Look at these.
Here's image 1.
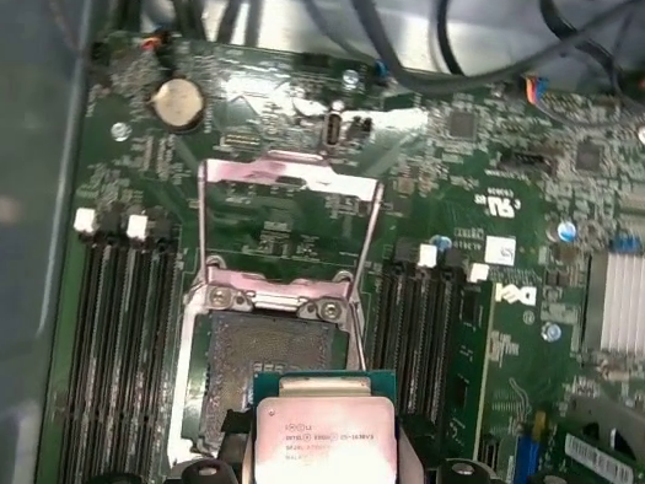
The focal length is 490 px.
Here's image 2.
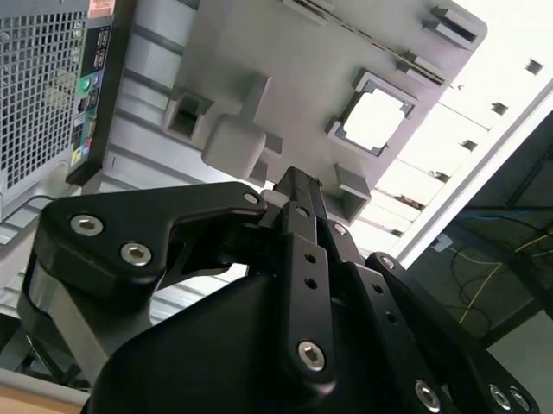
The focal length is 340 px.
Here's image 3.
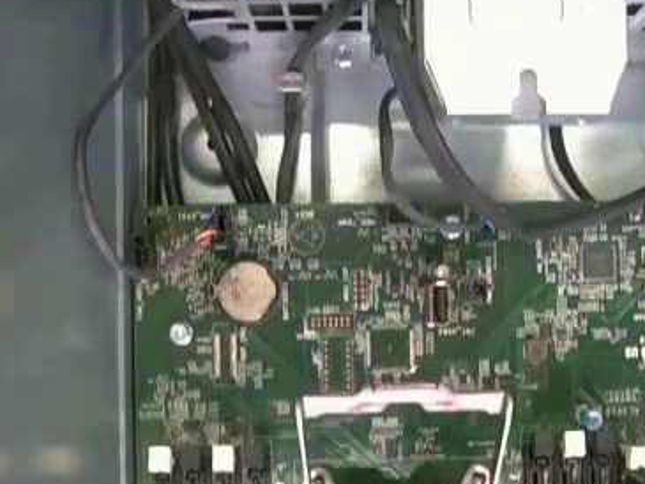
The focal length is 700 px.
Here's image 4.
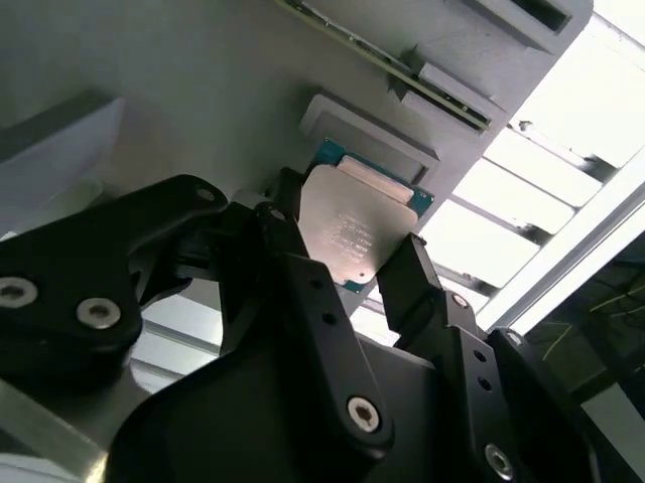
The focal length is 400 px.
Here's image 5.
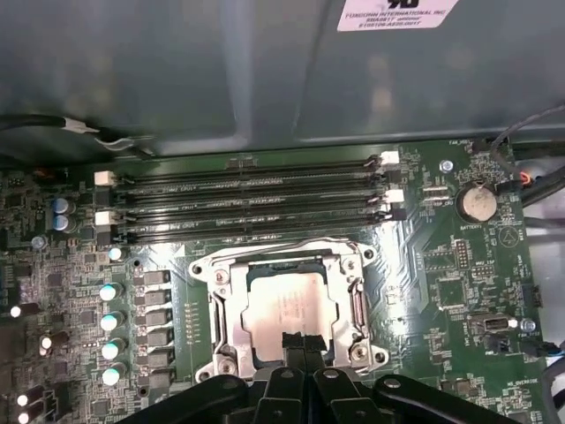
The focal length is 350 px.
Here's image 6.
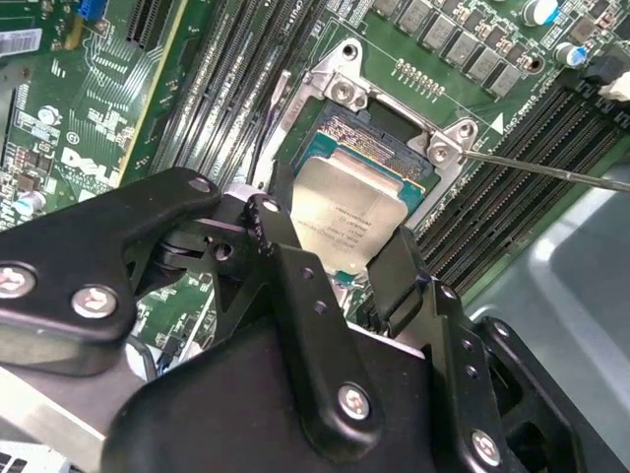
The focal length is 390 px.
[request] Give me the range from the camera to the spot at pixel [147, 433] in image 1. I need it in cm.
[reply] 19.9 cm
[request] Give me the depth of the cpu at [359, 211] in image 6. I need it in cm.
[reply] 14.2 cm
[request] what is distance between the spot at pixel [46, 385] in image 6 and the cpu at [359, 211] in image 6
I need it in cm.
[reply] 10.8 cm
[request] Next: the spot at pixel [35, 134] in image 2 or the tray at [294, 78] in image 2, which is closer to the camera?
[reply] the spot at pixel [35, 134] in image 2
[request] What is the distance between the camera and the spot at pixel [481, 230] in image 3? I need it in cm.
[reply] 24.6 cm
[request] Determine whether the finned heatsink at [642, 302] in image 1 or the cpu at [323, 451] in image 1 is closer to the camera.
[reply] the cpu
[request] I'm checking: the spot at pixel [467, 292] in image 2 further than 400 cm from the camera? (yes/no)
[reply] no
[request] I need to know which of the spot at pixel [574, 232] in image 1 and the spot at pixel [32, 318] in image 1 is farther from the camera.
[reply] the spot at pixel [574, 232] in image 1
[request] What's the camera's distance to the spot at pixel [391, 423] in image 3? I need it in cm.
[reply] 24.2 cm
